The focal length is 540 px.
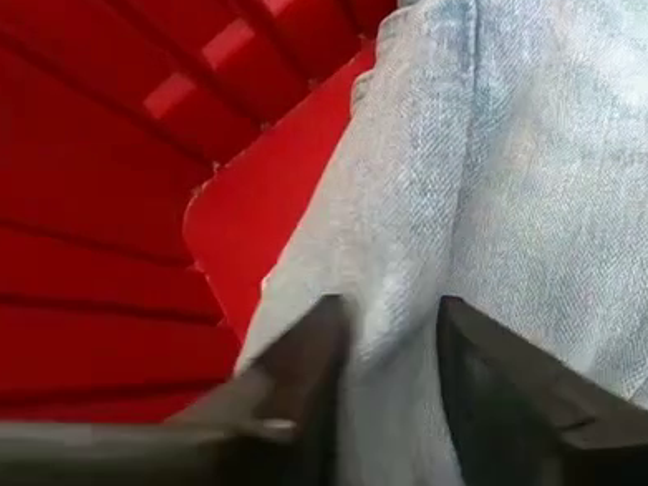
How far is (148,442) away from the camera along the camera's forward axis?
3.6 centimetres

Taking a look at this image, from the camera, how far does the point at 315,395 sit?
2.75 inches

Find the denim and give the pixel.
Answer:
(579, 148)

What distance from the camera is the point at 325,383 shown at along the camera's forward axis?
3.00 inches

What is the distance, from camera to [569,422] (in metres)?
0.061

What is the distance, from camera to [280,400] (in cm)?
6.6

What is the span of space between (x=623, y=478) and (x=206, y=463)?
0.039 m

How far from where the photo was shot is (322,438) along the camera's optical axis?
75 millimetres

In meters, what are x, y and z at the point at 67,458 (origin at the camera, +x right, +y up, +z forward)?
(-0.017, -0.014, 0.036)

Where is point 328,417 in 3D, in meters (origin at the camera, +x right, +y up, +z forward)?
(0.001, -0.026, 0.081)

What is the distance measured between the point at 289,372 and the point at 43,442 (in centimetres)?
4.0

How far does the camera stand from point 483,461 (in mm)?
85

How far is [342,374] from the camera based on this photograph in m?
0.090
